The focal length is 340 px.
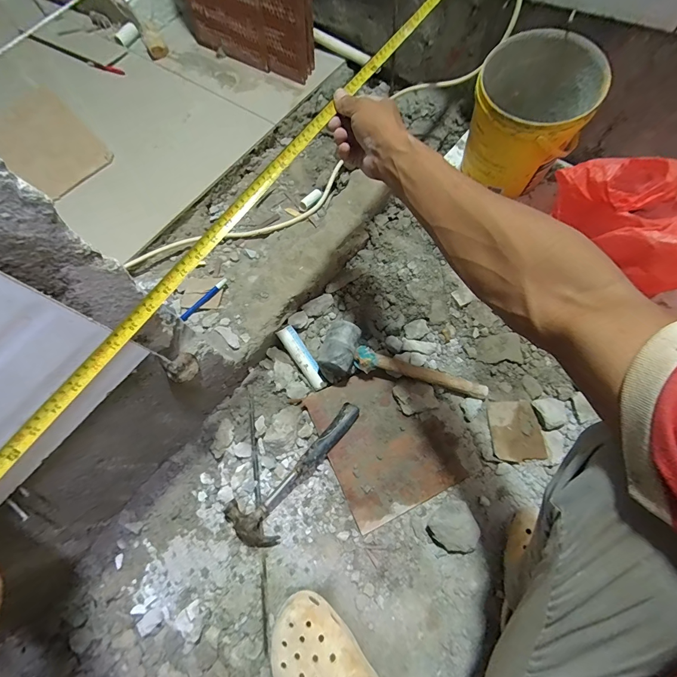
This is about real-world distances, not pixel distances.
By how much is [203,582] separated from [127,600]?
0.448ft

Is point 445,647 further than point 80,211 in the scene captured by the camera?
No

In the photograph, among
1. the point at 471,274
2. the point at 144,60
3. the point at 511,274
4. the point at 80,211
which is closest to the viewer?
the point at 511,274

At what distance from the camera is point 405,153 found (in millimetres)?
368

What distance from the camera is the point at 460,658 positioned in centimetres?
47.7

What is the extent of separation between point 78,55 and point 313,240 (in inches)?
36.51

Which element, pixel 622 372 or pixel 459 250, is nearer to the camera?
pixel 622 372

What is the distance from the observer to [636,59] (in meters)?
0.55

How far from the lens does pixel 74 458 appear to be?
422mm

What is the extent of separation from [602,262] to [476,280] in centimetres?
9.4

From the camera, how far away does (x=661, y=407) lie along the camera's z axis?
0.603ft

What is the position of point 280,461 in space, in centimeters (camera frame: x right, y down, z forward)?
(-10.2, 21.6, 59.9)

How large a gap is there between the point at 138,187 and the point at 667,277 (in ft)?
3.24

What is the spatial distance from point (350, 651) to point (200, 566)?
25.7 cm

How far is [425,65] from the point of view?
0.75 m

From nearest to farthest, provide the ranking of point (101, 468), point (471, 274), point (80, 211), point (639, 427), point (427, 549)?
point (639, 427)
point (471, 274)
point (101, 468)
point (427, 549)
point (80, 211)

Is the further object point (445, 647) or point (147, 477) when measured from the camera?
point (147, 477)

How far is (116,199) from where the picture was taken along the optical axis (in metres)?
0.76

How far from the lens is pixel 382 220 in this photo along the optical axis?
29.24 inches

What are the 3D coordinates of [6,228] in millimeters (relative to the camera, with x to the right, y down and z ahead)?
(-235, -77, 242)

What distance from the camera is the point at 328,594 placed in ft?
1.69

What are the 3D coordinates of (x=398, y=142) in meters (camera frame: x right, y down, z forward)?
(0.065, -0.213, 0.371)

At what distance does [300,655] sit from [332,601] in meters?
0.08
